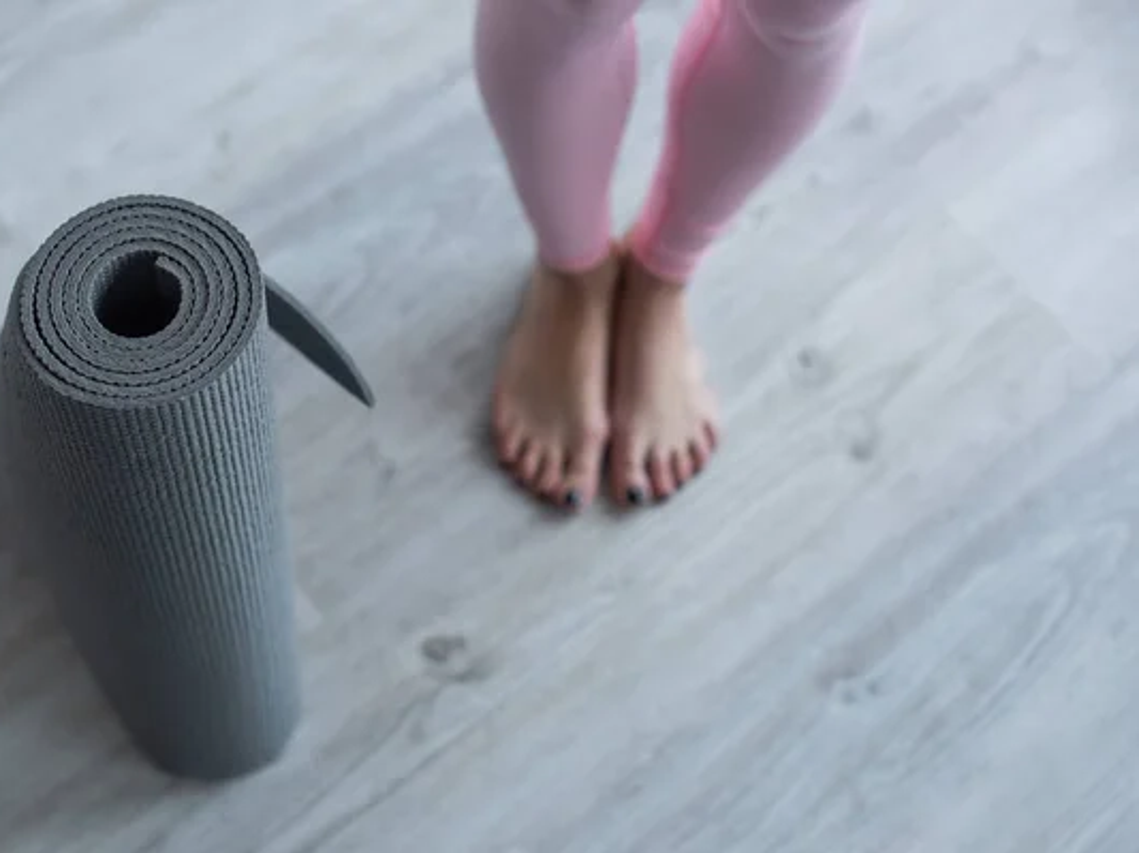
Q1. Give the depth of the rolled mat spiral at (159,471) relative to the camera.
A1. 169.0 centimeters

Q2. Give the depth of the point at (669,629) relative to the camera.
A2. 237.0 centimeters

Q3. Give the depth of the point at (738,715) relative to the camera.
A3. 234.3 centimeters

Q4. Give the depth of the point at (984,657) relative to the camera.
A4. 238.5 centimeters

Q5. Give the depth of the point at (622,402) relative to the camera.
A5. 242.0 centimeters

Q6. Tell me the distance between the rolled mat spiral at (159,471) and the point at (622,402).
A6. 83.5 centimeters

